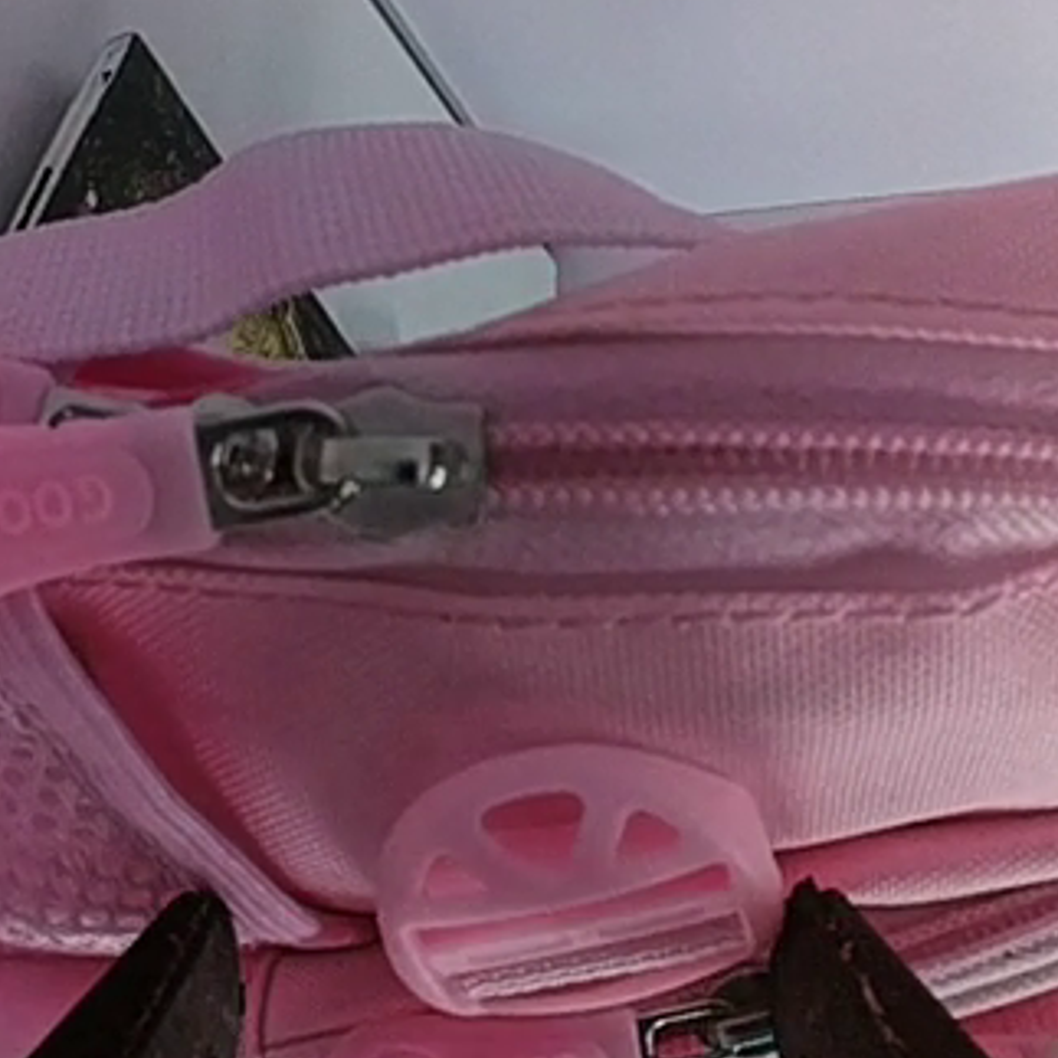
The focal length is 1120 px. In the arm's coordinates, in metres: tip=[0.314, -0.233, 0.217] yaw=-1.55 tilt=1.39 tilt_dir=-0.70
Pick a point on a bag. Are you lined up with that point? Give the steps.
Bag: pixel (1030, 565)
Spot straight below the gripper: (523, 936)
Error right in the picture ≈ -0.010 m (as if seen from straight overhead; perspective puts the point's pixel right of the landing spot)
Error up in the picture ≈ 0.029 m
Picture right, in the arm's axes = (cos(yaw), sin(yaw)) = (cos(-1.55), sin(-1.55)) = (0.021, -1.000)
Picture up, in the arm's axes = (-sin(yaw), cos(yaw)) = (1.000, 0.021)
Move = error right × picture right + error up × picture up = -0.010 × (0.021, -1.000) + 0.029 × (1.000, 0.021) = (0.029, 0.011) m
Goal = tip + move = (0.314, -0.233) + (0.029, 0.011) = (0.343, -0.222) m
Length of the move = √(0.029² + 0.011²) = 0.031 m
Lined up (within 0.02 m)? 0.031 ≥ 0.02, so no
